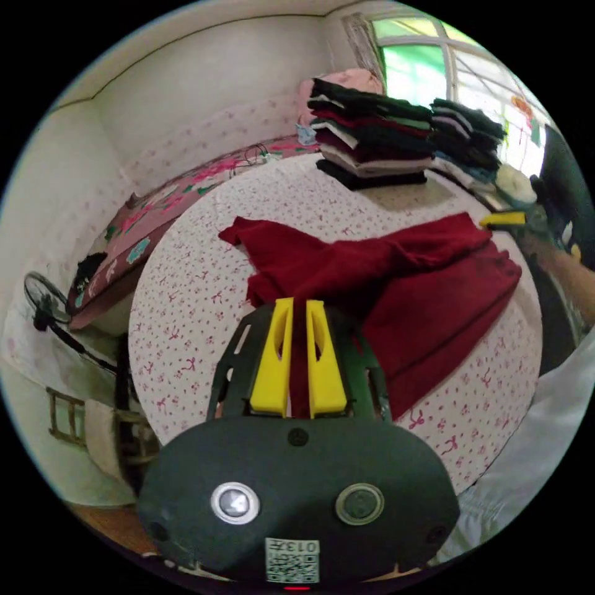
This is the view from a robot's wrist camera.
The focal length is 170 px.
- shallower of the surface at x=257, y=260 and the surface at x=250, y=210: the surface at x=257, y=260
